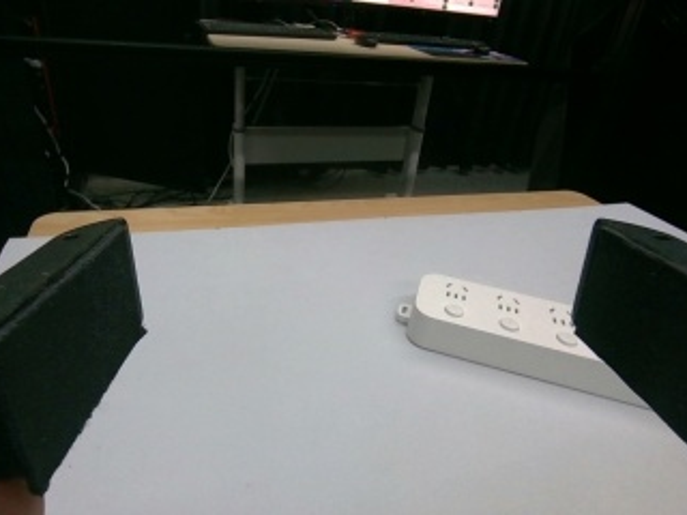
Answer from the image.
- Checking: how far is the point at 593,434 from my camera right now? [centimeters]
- Approximately 30.9 cm.
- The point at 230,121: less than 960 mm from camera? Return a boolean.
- False
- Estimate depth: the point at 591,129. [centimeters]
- Approximately 128.8 cm.
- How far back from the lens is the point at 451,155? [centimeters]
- Approximately 286.1 cm.
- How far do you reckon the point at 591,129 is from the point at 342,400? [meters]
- Approximately 1.268 m.
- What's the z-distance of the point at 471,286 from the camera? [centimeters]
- Approximately 39.5 cm.
